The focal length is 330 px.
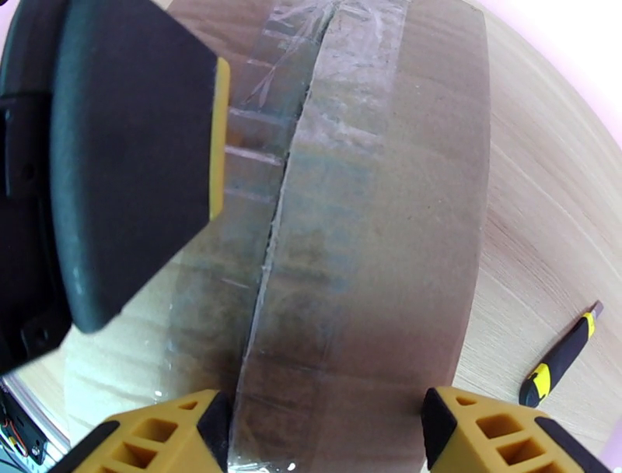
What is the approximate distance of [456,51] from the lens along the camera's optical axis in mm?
97

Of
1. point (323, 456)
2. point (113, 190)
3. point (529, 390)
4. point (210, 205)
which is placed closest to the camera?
point (113, 190)

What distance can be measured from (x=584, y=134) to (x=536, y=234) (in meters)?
0.194

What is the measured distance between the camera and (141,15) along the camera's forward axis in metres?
0.033

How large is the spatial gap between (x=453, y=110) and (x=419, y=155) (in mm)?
23

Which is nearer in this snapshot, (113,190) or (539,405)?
(113,190)

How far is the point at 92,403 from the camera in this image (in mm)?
84

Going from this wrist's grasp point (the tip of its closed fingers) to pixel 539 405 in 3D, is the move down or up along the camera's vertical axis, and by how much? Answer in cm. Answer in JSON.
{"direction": "down", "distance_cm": 13.8}

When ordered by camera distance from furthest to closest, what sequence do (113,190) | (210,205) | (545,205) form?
(545,205) > (210,205) > (113,190)

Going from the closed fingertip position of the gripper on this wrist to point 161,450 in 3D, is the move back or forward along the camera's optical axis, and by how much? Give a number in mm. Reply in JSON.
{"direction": "back", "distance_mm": 35}

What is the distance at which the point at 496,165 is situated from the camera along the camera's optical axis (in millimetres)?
277

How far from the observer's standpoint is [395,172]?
92 millimetres

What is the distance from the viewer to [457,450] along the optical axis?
61mm

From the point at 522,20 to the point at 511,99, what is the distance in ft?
0.472

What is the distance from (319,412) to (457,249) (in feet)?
0.213

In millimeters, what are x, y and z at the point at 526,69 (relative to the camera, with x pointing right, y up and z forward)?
(257, 216, 295)

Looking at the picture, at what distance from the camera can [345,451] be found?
87 mm

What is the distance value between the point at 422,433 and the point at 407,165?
86 millimetres

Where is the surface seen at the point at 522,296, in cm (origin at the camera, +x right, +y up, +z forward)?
(20.0, -5.3, 27.2)

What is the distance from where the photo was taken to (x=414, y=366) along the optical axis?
92mm

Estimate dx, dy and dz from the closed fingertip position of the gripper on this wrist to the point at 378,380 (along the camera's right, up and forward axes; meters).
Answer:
(0.015, 0.008, 0.000)

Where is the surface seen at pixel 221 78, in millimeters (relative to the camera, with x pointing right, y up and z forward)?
(-19, 32, 55)

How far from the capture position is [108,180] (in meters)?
0.039

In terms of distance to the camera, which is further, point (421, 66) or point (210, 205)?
point (421, 66)

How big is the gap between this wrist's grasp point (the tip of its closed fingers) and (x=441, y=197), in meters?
0.072
